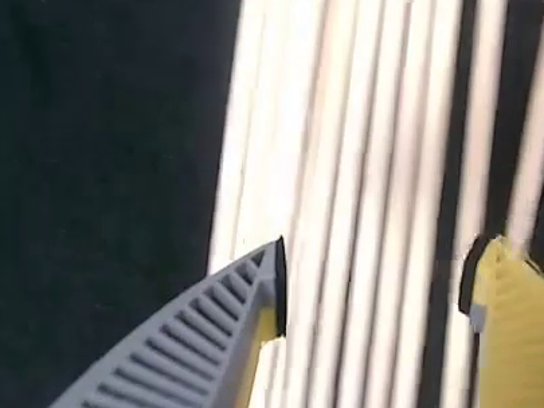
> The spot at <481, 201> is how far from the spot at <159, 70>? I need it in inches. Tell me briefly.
Looks like 3.4 inches.
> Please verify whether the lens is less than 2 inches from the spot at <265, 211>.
no
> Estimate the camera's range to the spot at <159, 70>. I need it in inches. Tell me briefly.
Estimated at 6.0 inches.
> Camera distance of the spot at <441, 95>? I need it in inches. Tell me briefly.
5.5 inches, roughly.
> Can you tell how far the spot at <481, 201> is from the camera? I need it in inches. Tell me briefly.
Looks like 5.7 inches.
